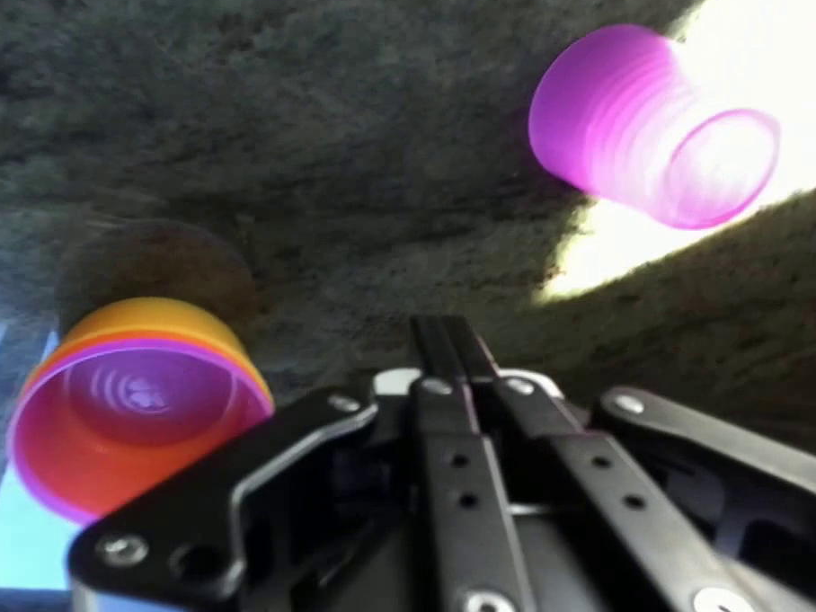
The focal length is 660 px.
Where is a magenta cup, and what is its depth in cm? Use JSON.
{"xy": [642, 134], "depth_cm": 24.9}
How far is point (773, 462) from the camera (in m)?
0.104
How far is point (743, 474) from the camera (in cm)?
10.3
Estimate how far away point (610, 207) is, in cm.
34.8
